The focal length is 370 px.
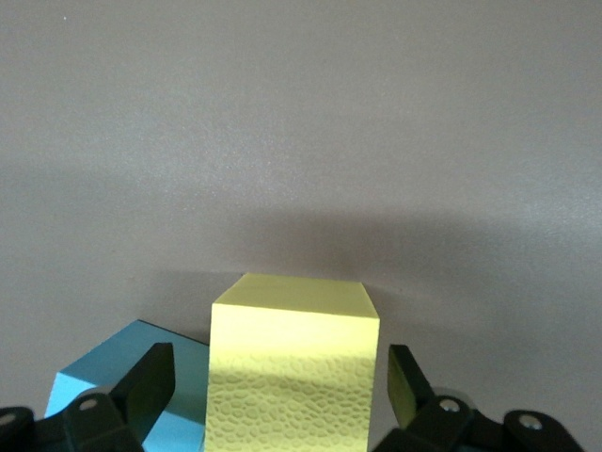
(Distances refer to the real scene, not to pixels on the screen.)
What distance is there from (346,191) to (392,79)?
6.0 cm

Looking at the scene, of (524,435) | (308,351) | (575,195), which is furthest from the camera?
(575,195)

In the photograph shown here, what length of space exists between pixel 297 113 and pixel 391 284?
10.0 centimetres

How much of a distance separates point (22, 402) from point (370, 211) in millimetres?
218

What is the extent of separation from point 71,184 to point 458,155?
20.2 centimetres

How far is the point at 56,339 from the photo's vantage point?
0.198 m

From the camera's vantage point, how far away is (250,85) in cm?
18.5

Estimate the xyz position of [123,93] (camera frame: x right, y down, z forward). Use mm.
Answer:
(-93, -71, 187)

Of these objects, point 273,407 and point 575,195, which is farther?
point 575,195

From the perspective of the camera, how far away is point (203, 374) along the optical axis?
0.549ft

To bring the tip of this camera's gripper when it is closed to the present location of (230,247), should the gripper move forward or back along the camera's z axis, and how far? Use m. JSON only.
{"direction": "forward", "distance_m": 0.026}

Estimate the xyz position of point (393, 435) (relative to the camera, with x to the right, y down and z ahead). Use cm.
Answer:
(2.1, 4.8, 8.5)

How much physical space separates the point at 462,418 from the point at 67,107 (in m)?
0.222

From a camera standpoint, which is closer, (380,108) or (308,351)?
(308,351)

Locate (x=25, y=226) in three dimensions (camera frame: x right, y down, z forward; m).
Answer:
(-0.150, -0.002, 0.194)

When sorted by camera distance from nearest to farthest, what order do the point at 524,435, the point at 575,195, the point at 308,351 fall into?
the point at 524,435, the point at 308,351, the point at 575,195

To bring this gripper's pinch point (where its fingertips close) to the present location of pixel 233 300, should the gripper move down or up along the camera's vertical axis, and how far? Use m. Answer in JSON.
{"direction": "up", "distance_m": 0.036}

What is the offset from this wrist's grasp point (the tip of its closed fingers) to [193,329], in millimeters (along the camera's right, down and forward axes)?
(-49, -9, 30)

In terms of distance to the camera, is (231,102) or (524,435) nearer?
(524,435)

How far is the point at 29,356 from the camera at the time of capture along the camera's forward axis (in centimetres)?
19.9

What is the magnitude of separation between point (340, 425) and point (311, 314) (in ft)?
0.136

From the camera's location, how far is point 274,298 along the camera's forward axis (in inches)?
5.66

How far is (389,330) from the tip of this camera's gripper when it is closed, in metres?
0.062

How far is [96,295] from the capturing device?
195 millimetres

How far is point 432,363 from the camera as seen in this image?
0.191 meters

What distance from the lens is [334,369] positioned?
0.129 metres

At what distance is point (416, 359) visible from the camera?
0.627ft
